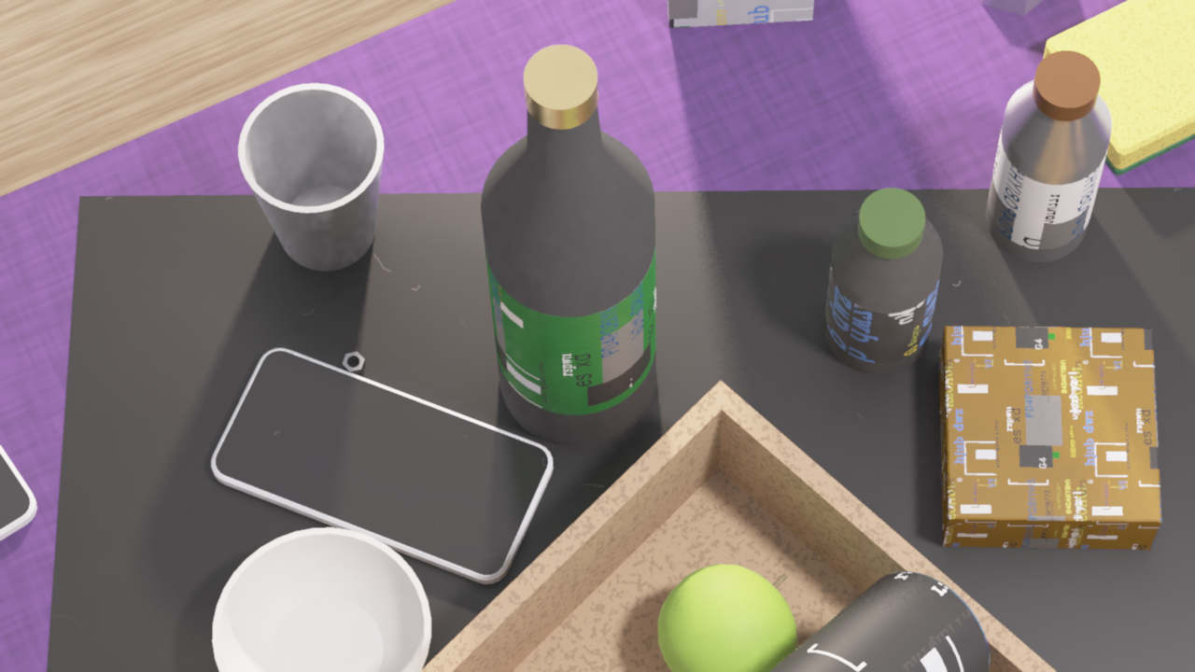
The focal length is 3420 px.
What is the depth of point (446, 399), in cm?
165.2
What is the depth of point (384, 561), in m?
1.590
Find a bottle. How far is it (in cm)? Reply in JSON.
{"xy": [883, 284], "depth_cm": 157.0}
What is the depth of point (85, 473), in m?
1.639
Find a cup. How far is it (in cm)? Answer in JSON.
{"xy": [316, 168], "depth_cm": 168.2}
